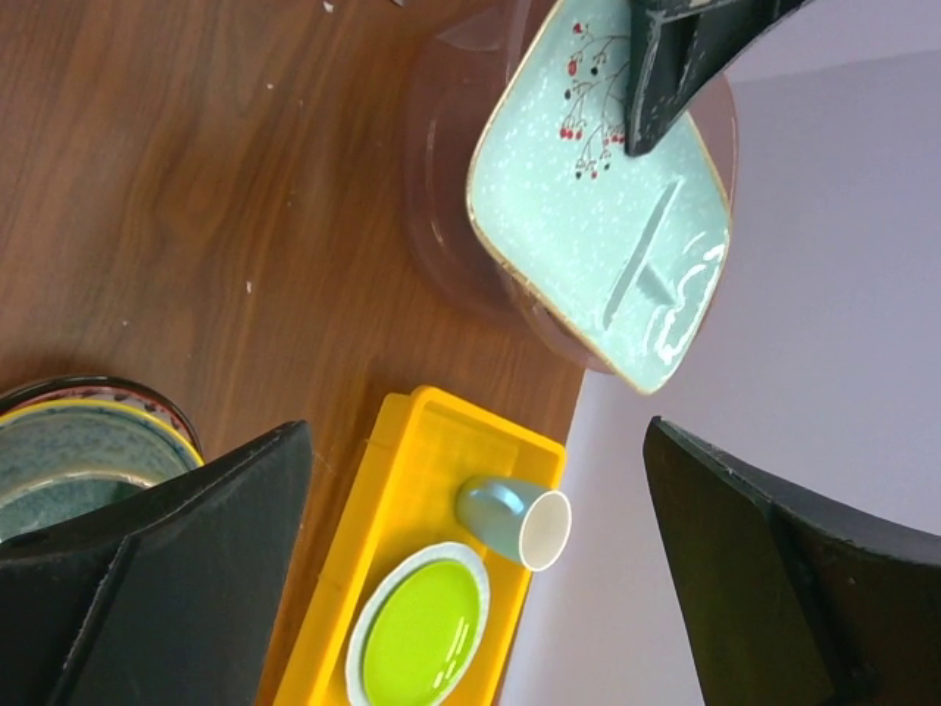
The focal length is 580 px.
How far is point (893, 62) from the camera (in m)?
0.664
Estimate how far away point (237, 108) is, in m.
0.416
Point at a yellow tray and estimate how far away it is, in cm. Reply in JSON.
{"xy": [433, 440], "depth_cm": 59.2}
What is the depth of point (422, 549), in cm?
59.9
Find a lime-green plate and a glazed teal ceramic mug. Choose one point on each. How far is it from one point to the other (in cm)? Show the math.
Lime-green plate: at (416, 636), depth ≈ 56.2 cm
Glazed teal ceramic mug: at (521, 518), depth ≈ 55.1 cm
Gap in the image plane ≈ 15.6 cm
Depth gap = 56.2 - 55.1 = 1.1 cm
Total distance = √(gap in the image plane² + depth gap²) = √(15.6² + 1.1²) = 15.6 cm
